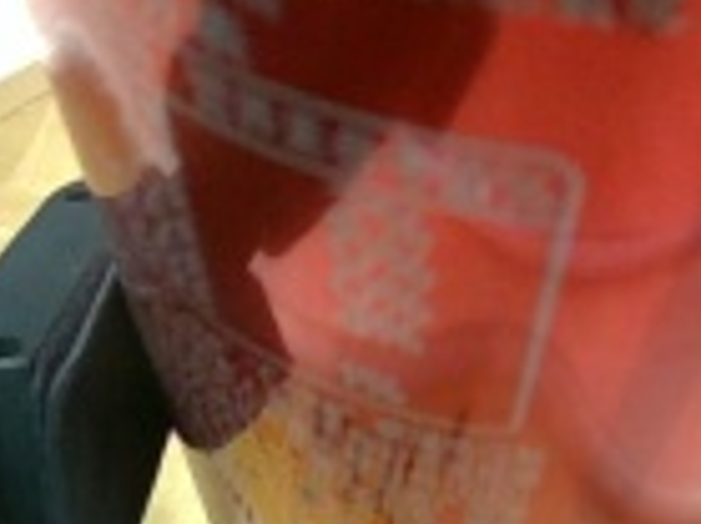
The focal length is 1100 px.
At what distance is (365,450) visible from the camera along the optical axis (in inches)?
2.57

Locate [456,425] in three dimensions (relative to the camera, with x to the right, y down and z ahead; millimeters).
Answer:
(6, 9, 61)

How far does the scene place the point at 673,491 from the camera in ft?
0.220

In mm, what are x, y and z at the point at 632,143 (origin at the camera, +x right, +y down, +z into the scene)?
(11, -5, 43)

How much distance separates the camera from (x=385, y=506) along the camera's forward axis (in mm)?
70

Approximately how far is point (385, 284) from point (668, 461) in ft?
0.074

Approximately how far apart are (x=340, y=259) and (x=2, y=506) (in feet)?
0.119

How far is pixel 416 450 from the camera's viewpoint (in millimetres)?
64

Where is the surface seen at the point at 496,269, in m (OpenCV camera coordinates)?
(0.007, 0.000, 0.050)

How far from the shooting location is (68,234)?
9.1cm

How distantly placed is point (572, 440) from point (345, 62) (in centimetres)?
2.8

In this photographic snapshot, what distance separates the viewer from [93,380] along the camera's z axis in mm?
81

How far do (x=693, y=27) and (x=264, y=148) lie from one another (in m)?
0.019

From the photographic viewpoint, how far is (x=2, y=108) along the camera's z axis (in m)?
0.175

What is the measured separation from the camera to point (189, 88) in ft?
0.158

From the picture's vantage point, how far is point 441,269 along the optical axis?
51 mm
